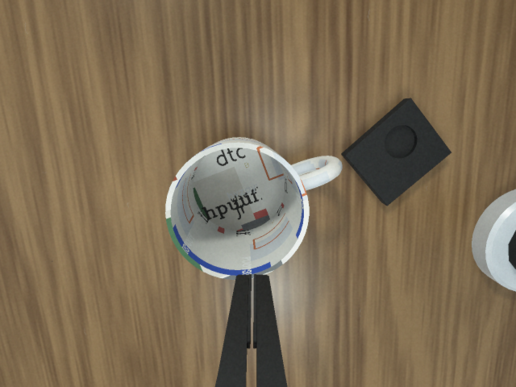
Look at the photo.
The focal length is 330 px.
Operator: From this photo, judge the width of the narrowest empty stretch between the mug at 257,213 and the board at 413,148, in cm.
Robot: 2 centimetres
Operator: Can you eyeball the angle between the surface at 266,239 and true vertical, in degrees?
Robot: 2°
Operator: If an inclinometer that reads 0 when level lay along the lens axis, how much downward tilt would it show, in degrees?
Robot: 76°
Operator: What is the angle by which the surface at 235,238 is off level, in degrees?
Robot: 88°
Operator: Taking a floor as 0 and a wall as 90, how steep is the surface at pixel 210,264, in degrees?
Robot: 89°
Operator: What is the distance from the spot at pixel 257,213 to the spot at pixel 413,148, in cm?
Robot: 13 centimetres
